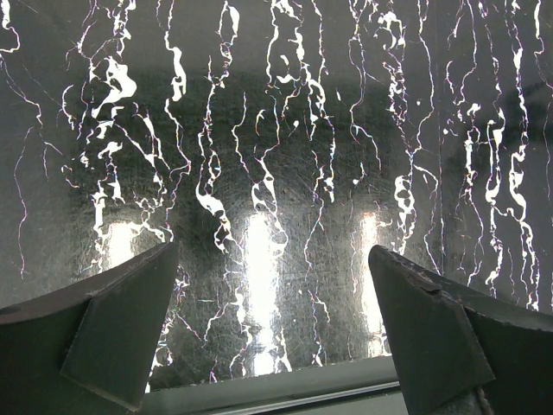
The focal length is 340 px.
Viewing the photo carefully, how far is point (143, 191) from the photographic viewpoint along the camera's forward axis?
1.029 feet

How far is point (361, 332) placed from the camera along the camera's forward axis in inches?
14.50

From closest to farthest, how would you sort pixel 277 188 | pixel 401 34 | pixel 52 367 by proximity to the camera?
pixel 52 367, pixel 277 188, pixel 401 34

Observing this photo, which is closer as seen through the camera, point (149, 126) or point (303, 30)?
point (149, 126)

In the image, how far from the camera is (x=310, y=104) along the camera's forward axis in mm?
358

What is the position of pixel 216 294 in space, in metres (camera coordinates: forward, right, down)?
(0.329, -0.060, 0.082)

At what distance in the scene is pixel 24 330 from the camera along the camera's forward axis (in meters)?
0.058

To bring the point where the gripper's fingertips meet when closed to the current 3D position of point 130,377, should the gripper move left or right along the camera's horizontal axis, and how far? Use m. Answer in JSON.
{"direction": "left", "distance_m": 0.043}

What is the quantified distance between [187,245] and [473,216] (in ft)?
1.117

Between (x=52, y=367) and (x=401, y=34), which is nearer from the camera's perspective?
(x=52, y=367)

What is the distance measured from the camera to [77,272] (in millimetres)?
298

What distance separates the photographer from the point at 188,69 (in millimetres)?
326

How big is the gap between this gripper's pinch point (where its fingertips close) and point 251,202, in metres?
0.194

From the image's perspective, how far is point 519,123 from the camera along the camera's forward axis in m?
0.433

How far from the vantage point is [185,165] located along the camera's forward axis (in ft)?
1.062

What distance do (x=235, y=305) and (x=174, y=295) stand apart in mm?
60

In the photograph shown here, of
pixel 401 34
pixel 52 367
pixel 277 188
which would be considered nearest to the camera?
pixel 52 367

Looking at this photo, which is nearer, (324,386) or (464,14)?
(324,386)

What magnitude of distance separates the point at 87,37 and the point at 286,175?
0.734 ft

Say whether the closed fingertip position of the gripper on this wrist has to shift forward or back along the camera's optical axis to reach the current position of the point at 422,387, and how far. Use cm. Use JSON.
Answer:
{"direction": "back", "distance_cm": 5.0}

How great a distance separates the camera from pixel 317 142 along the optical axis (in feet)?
1.179

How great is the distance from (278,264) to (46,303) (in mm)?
276

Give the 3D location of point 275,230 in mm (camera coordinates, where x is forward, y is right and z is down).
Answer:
(346, -3, 20)

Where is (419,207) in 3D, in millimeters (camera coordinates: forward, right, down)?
(390, 165, -3)

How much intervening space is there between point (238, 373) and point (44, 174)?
0.847 feet

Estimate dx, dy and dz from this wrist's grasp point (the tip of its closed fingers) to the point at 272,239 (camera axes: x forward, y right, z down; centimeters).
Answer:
(19.5, -0.3, 1.0)

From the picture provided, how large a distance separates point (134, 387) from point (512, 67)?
0.537 meters
